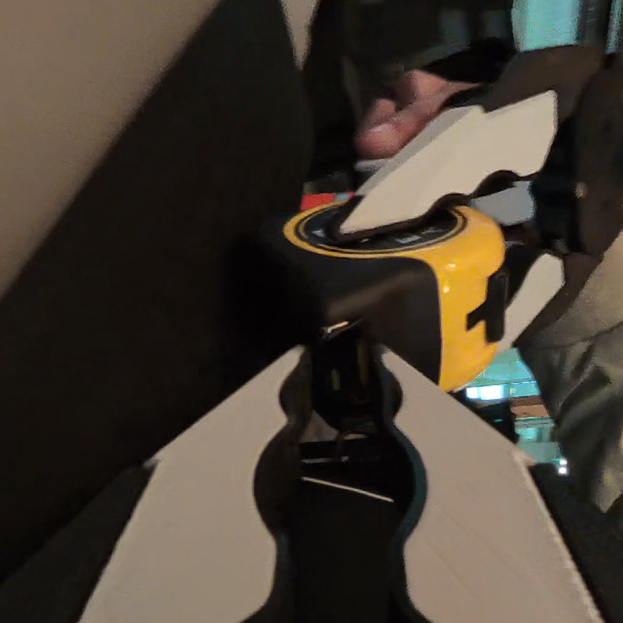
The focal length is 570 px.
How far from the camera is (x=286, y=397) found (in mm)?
113

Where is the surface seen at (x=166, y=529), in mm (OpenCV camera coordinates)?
(-21, 32, 80)

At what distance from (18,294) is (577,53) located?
20.0 cm

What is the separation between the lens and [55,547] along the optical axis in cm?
7.7

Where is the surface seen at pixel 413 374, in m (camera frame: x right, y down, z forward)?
(0.022, 0.014, 0.117)

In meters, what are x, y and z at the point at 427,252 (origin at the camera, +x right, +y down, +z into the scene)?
(0.032, -0.015, 0.158)

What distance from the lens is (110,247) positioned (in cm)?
14.7

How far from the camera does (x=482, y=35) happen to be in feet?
4.650

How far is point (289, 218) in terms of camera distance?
195 mm

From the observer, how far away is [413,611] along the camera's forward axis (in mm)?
65

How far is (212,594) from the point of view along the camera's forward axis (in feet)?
0.225

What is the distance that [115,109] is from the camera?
0.192 meters

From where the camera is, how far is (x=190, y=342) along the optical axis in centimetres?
17.1
